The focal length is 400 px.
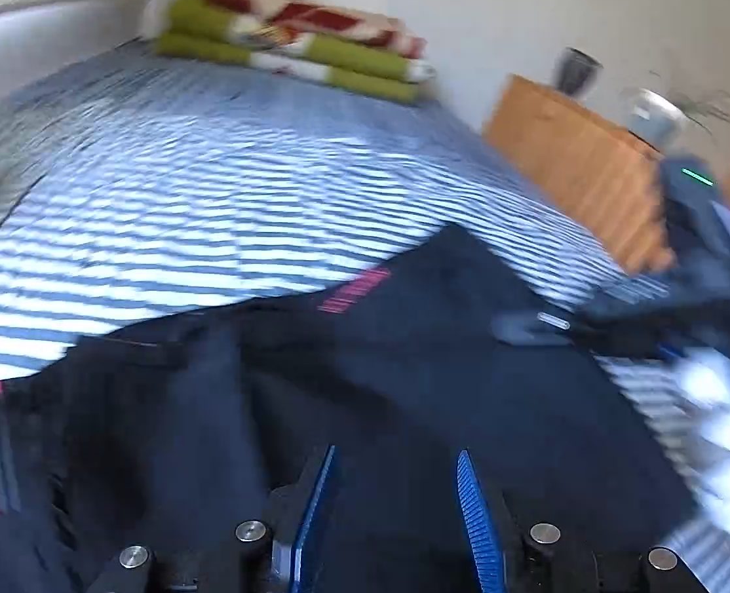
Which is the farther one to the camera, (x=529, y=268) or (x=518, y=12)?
(x=518, y=12)

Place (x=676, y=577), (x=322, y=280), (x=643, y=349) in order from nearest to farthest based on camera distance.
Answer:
(x=676, y=577) → (x=643, y=349) → (x=322, y=280)

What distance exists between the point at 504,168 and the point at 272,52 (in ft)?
2.646

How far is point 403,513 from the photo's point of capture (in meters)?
0.188

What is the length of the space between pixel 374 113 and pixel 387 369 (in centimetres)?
93.8

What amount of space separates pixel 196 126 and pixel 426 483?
607 mm

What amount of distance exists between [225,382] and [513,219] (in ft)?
1.988

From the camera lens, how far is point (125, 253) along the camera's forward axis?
0.297 meters

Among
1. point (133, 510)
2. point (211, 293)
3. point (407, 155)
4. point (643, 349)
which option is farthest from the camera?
point (407, 155)

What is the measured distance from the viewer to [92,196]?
0.342 metres

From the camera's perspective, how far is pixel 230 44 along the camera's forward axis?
1061 mm

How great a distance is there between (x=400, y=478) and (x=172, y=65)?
123.2cm

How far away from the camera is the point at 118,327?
238 mm

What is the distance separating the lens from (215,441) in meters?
0.191

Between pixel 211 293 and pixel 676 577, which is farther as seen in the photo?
pixel 211 293

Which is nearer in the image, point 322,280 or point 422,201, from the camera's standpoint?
point 322,280

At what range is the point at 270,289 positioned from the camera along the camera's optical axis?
0.313m

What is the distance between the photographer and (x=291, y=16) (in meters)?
1.044

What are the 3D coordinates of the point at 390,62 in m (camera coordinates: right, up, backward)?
(0.068, 0.776, -1.175)

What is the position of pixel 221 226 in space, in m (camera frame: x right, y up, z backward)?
(-0.137, 0.069, -0.366)

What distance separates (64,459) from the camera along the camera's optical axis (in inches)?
5.95

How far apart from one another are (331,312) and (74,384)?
7.14 inches

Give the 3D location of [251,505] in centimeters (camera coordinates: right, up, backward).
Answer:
(-5.6, -9.7, -16.8)
